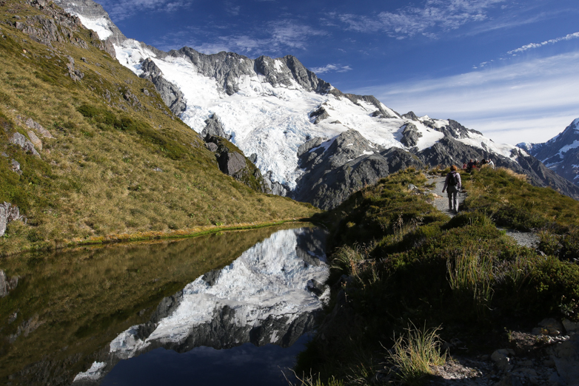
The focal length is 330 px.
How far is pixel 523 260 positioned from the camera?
295 inches

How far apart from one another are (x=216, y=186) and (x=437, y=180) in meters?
28.4

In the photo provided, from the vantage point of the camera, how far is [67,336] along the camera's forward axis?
853 centimetres

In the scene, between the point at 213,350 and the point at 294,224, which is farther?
the point at 294,224

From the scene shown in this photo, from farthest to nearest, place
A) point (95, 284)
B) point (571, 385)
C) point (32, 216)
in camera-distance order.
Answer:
1. point (32, 216)
2. point (95, 284)
3. point (571, 385)

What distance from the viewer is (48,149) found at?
2922 cm

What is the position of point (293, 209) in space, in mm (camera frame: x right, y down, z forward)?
(852, 3706, 69817)

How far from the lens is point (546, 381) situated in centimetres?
475

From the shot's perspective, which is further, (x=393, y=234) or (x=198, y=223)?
(x=198, y=223)

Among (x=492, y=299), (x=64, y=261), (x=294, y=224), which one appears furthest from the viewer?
(x=294, y=224)

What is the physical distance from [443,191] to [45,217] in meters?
28.3

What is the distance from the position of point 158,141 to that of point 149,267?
3752 centimetres

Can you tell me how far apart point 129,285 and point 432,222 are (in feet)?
43.0

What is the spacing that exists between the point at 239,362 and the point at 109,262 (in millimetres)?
12369

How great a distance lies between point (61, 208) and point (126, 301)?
655 inches

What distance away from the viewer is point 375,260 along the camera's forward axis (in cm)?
1156

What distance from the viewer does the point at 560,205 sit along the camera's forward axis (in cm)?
1747

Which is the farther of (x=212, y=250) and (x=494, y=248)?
(x=212, y=250)

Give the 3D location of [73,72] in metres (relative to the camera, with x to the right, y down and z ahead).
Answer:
(-46.45, -25.90, 70.41)

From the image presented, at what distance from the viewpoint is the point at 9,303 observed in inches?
418

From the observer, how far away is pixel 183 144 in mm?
69905

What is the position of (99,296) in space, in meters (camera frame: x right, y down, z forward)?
(-6.97, 3.84, 11.80)

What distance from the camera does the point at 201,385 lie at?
7307mm
